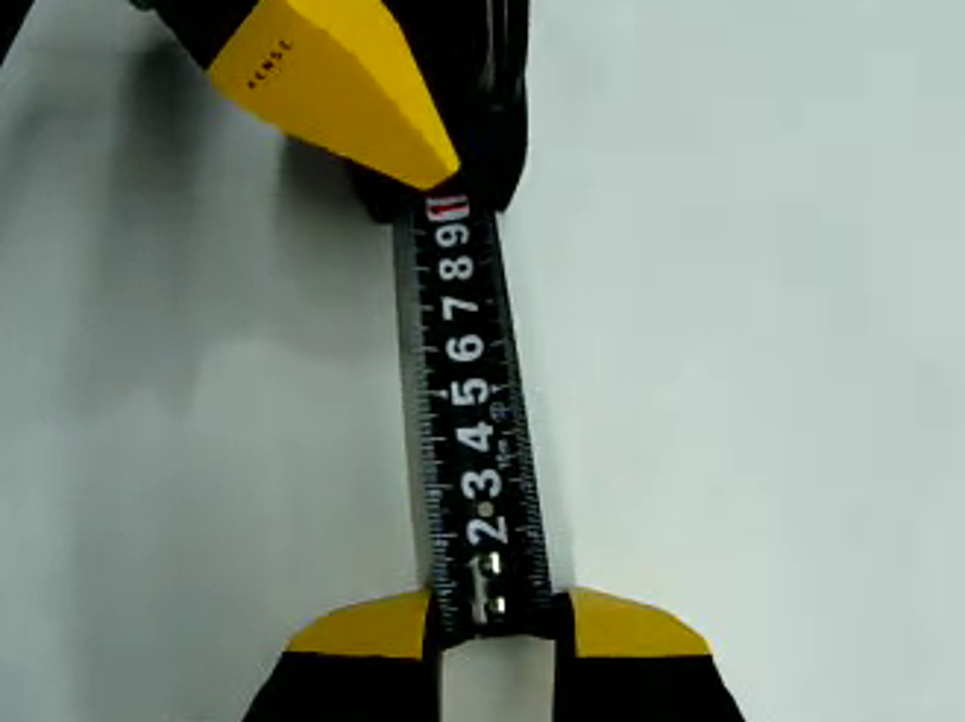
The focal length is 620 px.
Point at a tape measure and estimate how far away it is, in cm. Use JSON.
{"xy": [470, 438], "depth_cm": 12.0}
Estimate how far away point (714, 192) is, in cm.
16.1
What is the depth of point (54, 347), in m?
0.144
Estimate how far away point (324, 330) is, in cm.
14.6
